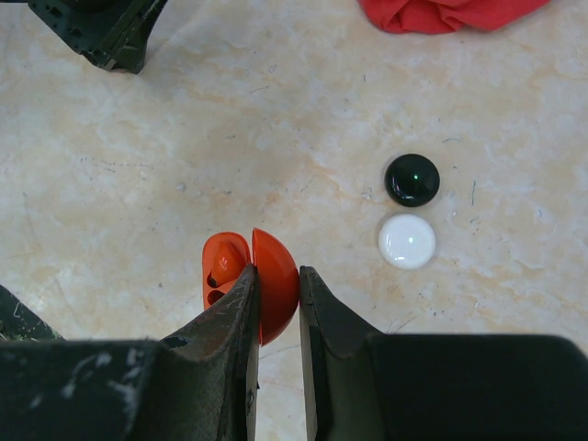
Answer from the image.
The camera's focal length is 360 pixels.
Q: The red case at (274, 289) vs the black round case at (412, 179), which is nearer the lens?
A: The red case
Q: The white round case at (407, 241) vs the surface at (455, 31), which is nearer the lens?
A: The white round case at (407, 241)
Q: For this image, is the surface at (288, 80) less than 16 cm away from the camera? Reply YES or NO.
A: NO
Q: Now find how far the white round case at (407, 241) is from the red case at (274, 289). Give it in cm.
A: 20.5 cm
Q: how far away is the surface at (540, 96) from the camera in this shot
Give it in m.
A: 0.357 m
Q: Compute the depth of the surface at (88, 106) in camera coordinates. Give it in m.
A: 0.340 m
